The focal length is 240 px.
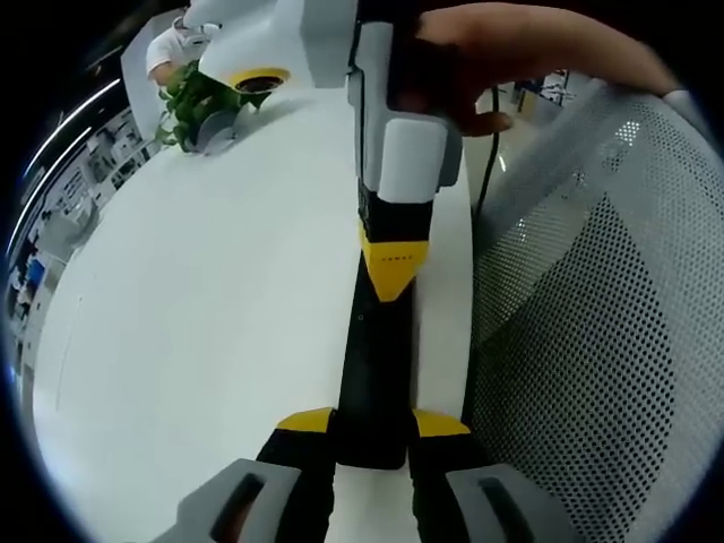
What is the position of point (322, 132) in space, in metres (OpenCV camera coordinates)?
(-0.077, -0.235, 0.304)

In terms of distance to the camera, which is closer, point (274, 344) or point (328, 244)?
point (274, 344)

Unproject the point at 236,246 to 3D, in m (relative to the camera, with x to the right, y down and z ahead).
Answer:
(-0.126, -0.038, 0.192)

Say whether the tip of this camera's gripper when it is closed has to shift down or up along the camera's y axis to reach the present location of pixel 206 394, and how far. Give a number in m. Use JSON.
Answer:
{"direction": "down", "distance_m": 0.025}

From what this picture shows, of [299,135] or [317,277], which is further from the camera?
[299,135]

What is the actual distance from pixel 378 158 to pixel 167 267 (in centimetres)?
25.3

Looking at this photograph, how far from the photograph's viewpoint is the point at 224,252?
0.19m

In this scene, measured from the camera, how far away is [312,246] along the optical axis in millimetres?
187

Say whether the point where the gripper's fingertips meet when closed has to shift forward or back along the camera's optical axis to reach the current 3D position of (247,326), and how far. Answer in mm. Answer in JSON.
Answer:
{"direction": "forward", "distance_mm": 29}

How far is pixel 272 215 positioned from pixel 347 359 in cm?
15.8

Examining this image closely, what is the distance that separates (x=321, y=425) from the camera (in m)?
0.09

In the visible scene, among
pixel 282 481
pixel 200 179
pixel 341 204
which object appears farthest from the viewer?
pixel 200 179

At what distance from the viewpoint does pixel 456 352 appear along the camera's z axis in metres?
0.14

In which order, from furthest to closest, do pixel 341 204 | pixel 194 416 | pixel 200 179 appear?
pixel 200 179
pixel 341 204
pixel 194 416

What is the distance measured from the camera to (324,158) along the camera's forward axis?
0.26 metres

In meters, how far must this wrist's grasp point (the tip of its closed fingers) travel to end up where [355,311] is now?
0.04

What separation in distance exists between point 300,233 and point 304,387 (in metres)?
0.12

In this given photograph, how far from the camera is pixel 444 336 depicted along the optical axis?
5.66 inches

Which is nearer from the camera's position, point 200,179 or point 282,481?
point 282,481

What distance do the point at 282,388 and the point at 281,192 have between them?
0.20 metres

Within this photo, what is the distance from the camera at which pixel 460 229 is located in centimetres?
19.1

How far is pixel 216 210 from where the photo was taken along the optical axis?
223 mm

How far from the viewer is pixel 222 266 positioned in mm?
182

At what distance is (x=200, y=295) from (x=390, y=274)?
16.6 centimetres

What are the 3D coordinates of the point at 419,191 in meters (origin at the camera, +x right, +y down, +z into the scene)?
(0.016, -0.033, 0.078)

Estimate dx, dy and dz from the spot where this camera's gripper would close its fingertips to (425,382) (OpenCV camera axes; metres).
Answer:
(0.033, 0.005, 0.006)

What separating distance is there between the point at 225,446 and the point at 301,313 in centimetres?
11.1
